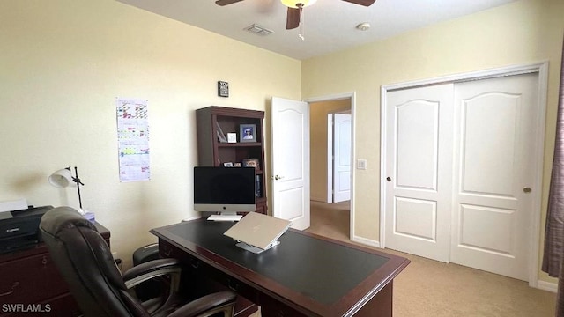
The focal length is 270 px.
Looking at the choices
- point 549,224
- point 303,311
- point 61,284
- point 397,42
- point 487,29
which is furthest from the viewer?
point 397,42

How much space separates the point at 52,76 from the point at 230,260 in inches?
79.9

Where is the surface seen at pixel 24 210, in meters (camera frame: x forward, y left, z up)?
(1.86, 1.77, -0.35)

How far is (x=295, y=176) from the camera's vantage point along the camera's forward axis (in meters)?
3.90

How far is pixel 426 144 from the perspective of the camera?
308 cm

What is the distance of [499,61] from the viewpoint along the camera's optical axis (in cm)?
257

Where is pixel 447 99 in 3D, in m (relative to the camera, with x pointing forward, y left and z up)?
(2.91, -1.78, 0.64)

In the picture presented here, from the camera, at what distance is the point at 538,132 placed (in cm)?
240

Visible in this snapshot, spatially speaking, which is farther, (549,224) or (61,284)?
(549,224)

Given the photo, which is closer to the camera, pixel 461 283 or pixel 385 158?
pixel 461 283

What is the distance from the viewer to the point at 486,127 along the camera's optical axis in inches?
106

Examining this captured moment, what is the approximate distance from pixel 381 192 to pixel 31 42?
3653 mm

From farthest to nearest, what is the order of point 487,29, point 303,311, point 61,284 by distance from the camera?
1. point 487,29
2. point 61,284
3. point 303,311

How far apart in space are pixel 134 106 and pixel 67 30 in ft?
2.39

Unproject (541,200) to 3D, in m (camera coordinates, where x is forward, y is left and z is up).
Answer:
(2.41, -2.31, -0.37)

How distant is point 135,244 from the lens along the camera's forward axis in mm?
2562

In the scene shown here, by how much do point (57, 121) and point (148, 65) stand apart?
0.91 m

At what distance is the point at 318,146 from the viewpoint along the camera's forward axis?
6.18 m

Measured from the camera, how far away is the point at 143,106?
258 cm

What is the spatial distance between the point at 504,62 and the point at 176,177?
3400 millimetres

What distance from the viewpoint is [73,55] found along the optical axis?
86.3 inches

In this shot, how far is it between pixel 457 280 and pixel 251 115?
2.70 metres

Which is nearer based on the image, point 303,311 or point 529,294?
point 303,311
